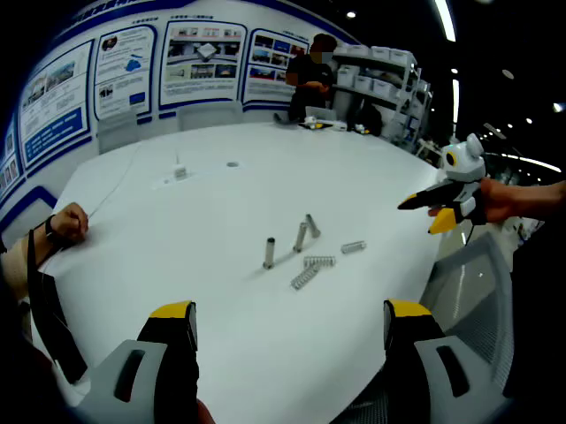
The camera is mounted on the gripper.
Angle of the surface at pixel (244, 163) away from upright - 90 degrees
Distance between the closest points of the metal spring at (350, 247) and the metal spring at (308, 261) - 2.8 cm
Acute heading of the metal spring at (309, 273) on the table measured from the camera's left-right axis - 45 degrees
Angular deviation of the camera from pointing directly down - 53 degrees
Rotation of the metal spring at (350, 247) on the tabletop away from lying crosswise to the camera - 20 degrees
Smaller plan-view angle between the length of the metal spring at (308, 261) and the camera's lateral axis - 4 degrees
